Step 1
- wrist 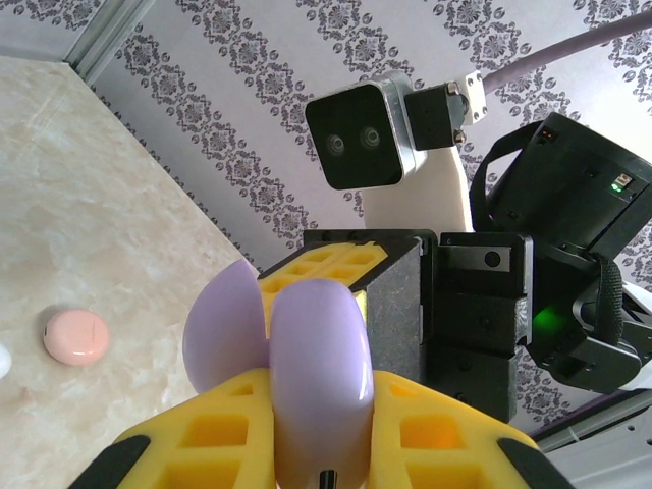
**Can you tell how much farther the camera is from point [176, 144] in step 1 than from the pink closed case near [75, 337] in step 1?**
approx. 360 mm

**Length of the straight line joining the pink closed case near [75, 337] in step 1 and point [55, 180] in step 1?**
approx. 205 mm

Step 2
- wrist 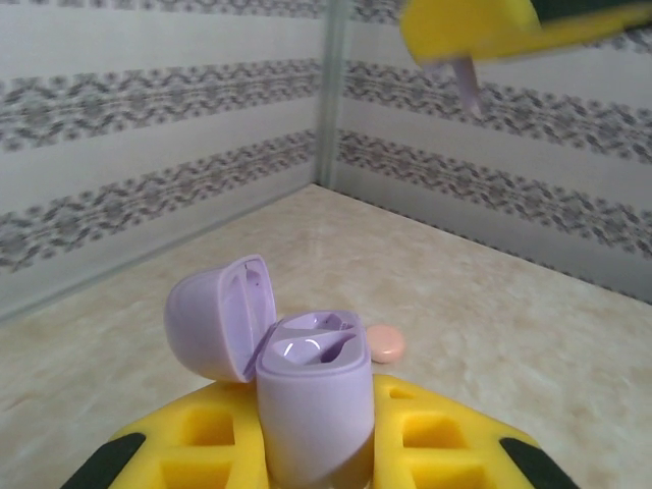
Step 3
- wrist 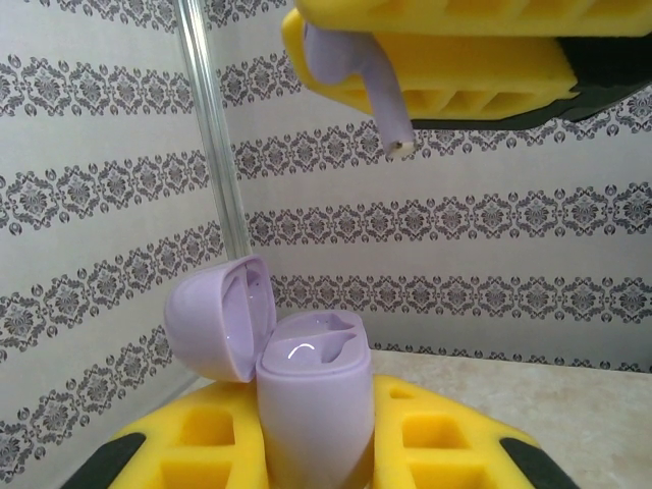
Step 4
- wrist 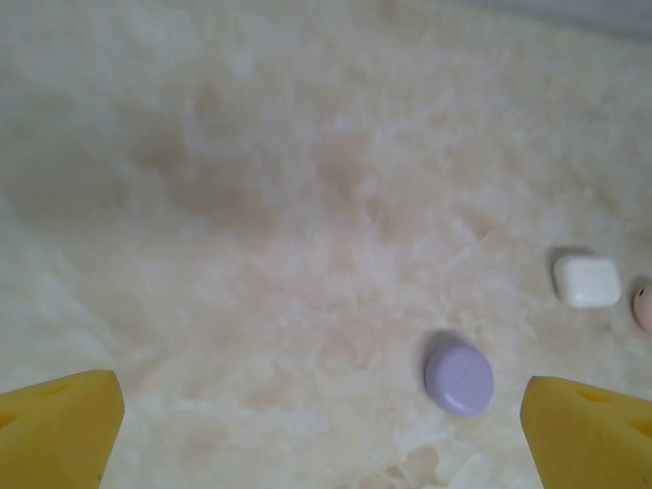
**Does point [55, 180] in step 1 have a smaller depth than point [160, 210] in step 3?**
yep

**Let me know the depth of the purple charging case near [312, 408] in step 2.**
approx. 61 mm

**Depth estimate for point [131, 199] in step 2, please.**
approx. 546 mm

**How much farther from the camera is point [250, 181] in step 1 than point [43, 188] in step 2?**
226 mm

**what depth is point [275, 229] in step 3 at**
approx. 779 mm

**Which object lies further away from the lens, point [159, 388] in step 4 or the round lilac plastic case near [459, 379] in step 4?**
the round lilac plastic case near [459, 379] in step 4

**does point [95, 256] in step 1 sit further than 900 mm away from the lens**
nope

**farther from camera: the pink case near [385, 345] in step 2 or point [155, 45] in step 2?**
point [155, 45] in step 2

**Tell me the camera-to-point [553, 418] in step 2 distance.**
approx. 383 mm

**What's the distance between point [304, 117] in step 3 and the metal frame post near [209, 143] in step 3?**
approx. 195 mm

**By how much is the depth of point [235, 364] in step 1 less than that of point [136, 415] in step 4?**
138 mm

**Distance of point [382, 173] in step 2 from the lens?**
approx. 811 mm

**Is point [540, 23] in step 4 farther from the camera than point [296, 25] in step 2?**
nope

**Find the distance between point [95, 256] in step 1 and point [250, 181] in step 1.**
approx. 315 mm

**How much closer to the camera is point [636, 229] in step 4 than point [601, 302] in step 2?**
159 mm

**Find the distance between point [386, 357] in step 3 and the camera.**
approx. 654 mm

